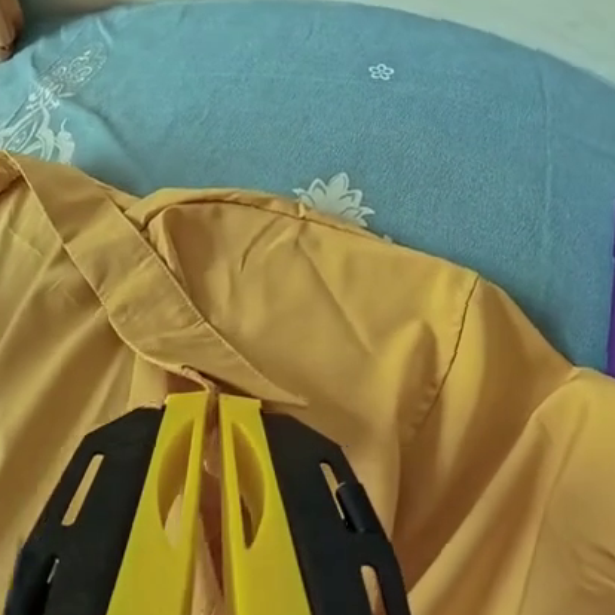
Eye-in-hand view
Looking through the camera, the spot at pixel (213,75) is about 403 mm away.
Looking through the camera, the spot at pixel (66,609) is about 46 mm away.
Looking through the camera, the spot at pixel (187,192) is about 285 mm away.
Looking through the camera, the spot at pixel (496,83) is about 359 mm away.
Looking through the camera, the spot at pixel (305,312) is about 255 mm away.
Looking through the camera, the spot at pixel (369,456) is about 213 mm away.
